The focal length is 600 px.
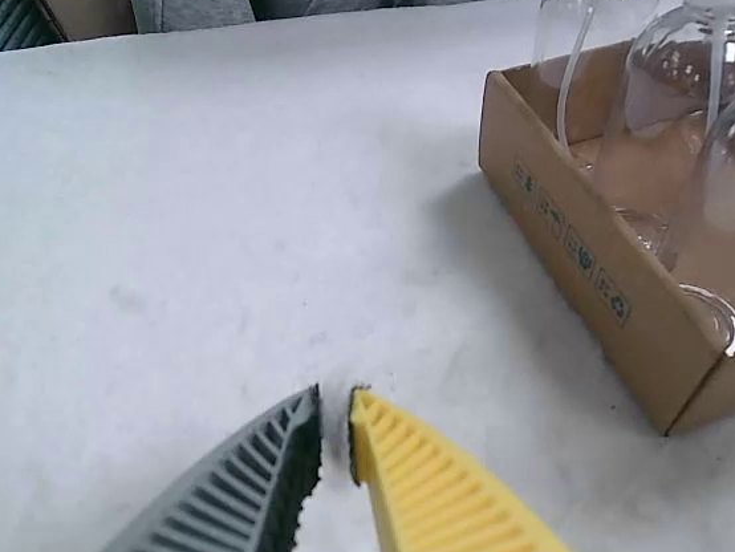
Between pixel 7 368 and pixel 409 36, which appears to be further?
pixel 409 36

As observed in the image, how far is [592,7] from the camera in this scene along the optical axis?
212mm

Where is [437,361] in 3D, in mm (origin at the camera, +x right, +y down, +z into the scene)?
(26, 32, 225)

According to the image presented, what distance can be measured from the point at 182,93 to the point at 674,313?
1.010 feet

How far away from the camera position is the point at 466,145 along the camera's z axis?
314 mm

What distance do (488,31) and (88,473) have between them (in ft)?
1.119

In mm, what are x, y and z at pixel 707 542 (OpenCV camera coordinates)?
(100, 78, 175)

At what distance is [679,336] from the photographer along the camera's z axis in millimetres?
174

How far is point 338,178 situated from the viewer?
0.303 metres

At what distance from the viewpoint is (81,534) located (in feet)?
0.623

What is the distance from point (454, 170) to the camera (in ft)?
0.986

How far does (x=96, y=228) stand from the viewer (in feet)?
0.949

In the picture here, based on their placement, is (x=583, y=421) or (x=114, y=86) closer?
(x=583, y=421)

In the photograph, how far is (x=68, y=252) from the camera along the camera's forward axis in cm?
27.9

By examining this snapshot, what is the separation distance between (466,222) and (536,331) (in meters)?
0.066

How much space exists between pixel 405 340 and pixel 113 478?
11.4 centimetres

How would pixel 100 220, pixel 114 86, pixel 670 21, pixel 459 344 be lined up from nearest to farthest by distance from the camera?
pixel 670 21
pixel 459 344
pixel 100 220
pixel 114 86

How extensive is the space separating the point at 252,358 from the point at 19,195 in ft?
0.570

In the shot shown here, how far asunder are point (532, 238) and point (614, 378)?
0.069 m

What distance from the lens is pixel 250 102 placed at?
35.8cm

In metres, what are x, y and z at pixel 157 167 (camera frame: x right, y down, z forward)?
(-0.112, -0.058, 0.320)

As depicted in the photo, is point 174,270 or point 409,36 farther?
point 409,36

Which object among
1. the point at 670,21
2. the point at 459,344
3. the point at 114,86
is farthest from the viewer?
the point at 114,86
